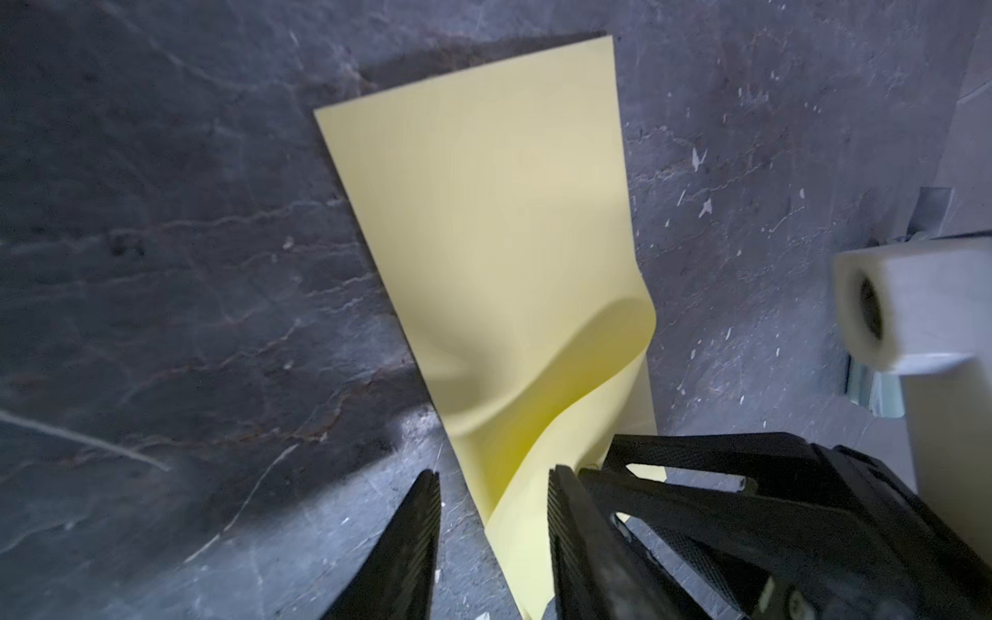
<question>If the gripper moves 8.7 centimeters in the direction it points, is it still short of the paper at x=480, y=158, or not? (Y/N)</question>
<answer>N</answer>
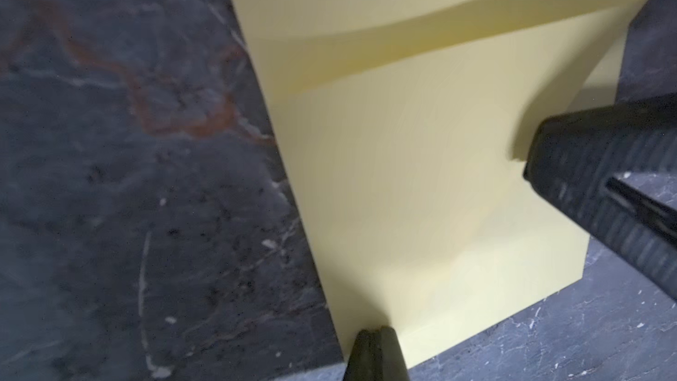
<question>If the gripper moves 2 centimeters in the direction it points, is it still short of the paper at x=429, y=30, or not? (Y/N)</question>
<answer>N</answer>
